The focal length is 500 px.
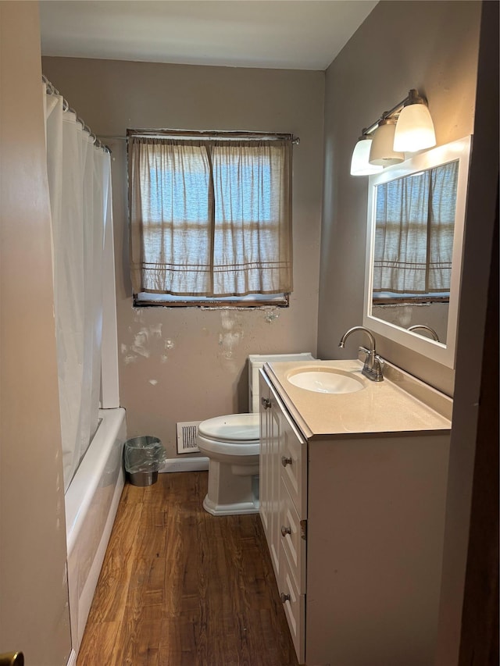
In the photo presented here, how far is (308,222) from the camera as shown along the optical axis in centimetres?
310

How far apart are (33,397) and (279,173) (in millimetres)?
2211

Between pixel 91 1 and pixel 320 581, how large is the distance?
8.09 feet

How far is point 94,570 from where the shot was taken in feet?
6.90

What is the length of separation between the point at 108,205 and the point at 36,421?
198cm

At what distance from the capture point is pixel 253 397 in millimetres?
3080

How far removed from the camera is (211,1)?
7.09ft

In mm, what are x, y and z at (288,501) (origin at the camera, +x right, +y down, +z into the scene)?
(136, 593, 1759)

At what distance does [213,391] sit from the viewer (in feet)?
10.5

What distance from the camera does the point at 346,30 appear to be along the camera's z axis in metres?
2.40

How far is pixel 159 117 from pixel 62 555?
236 centimetres

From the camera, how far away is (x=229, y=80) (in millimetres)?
2895

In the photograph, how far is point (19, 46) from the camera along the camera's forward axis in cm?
112

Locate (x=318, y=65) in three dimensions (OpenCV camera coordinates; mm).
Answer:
(392, -1532, 2869)

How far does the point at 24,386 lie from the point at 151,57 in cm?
232

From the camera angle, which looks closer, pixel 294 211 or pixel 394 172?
pixel 394 172

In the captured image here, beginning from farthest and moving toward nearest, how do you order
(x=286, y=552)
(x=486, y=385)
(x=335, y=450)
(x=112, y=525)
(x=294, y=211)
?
(x=294, y=211) > (x=112, y=525) > (x=286, y=552) > (x=335, y=450) > (x=486, y=385)

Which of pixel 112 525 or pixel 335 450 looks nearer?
pixel 335 450

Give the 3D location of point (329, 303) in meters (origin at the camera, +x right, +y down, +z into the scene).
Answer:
(0.47, -0.18, 2.98)

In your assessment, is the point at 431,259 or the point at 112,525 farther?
the point at 112,525

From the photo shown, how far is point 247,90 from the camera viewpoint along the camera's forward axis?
2.92 m

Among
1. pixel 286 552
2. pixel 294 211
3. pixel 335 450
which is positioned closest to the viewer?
pixel 335 450

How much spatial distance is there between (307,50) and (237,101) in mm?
482
